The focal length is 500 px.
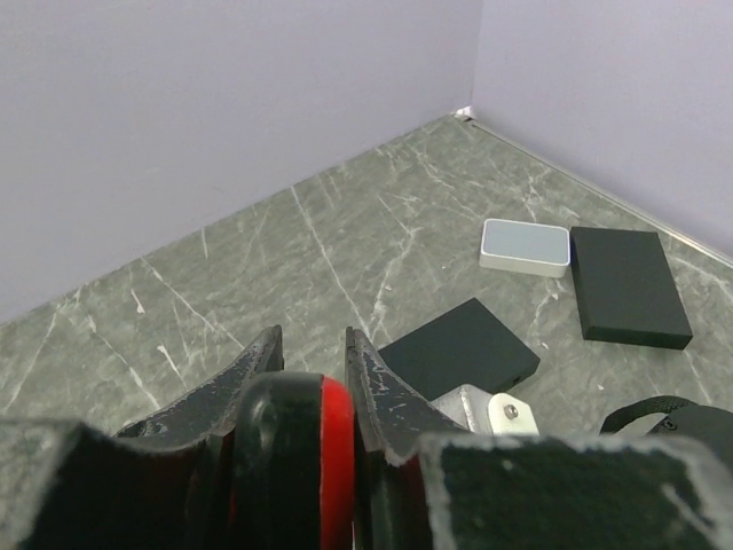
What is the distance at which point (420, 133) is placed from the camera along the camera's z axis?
0.840m

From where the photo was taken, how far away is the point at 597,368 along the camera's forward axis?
523 millimetres

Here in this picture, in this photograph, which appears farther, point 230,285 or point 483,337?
point 230,285

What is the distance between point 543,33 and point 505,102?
13.2cm

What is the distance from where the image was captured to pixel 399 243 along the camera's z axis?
0.659 m

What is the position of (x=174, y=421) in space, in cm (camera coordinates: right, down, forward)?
(-3.1, 2.4, 7.8)

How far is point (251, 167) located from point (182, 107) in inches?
5.30

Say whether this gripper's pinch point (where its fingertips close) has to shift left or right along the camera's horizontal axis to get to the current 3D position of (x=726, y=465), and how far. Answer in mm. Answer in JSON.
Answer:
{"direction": "right", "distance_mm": 154}

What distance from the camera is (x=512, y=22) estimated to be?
76.1 centimetres

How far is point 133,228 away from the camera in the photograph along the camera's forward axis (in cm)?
63.3

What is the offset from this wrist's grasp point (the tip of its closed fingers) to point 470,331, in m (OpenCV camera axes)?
(0.123, 0.041, 0.380)

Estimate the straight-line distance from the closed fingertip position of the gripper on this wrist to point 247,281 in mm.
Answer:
493

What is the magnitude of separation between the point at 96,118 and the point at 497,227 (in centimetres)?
49.3

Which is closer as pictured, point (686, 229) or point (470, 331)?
point (470, 331)

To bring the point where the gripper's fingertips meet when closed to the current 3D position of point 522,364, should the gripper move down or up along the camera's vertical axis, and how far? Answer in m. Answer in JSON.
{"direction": "down", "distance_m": 0.071}

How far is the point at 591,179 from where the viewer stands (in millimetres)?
782

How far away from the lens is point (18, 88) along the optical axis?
1.545ft

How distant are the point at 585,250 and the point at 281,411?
0.593m

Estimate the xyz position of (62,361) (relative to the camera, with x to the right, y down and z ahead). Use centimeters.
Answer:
(-35.1, 10.0, 54.5)

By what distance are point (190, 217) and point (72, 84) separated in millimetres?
225

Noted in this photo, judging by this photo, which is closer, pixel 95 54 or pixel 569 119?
pixel 95 54

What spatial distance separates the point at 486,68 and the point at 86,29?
613mm

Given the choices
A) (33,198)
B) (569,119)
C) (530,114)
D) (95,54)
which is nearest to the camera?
(95,54)

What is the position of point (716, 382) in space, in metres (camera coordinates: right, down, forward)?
(0.348, 0.107, 0.509)

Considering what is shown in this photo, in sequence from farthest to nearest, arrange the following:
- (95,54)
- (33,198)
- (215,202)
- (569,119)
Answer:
(569,119), (215,202), (33,198), (95,54)

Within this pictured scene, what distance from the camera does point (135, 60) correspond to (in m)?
0.523

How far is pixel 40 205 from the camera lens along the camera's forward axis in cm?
54.5
